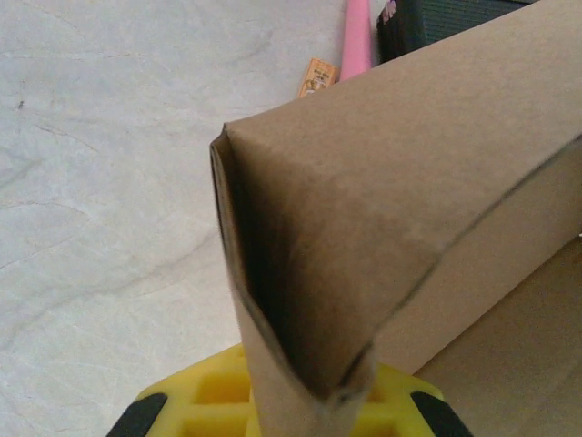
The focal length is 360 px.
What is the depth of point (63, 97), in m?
0.30
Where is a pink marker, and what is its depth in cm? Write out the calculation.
Location: (356, 59)
Edges: (344, 40), (370, 40)
Size in pixels = 370 - 344 = 26 px
Actual size ≈ 2.6 cm
Distance from the camera = focal length · actual size / size in pixels = 360 · 2.6 / 26 = 36.0 cm
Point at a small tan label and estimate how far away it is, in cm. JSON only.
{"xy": [322, 73], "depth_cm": 34.7}
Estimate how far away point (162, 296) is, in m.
0.30
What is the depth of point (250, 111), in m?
0.34
